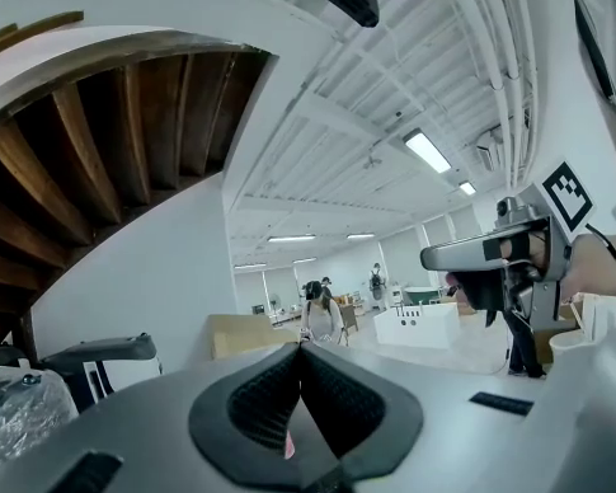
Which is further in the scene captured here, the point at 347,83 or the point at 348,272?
the point at 348,272

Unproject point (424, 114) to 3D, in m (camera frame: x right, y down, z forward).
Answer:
(1.023, -1.135, 1.338)

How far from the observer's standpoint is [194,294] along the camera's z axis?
139.3 centimetres

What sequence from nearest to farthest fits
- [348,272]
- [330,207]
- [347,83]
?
[347,83], [330,207], [348,272]

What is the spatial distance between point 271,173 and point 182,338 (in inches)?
77.94

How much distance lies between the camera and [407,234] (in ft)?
19.047

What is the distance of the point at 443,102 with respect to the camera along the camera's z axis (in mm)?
1429

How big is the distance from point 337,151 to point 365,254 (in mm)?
4632

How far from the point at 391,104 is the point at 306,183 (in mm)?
1501

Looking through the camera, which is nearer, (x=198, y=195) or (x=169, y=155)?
(x=169, y=155)

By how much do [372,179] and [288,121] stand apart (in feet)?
6.924

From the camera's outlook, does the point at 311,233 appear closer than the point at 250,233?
No

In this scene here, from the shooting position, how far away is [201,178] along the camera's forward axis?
5.135 feet

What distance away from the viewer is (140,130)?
0.714 m

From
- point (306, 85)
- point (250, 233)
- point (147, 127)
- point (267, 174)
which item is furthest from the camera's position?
point (250, 233)

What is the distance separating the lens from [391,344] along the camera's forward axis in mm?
3705

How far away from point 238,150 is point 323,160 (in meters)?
1.167

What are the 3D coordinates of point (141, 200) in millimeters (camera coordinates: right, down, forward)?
(-1248, -360, 1129)

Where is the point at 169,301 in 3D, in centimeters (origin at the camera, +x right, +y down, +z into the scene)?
(-107.7, 43.3, 124.7)

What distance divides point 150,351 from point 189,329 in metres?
0.456

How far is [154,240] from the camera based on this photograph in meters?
1.261

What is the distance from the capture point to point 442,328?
2973mm

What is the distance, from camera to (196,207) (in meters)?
1.555
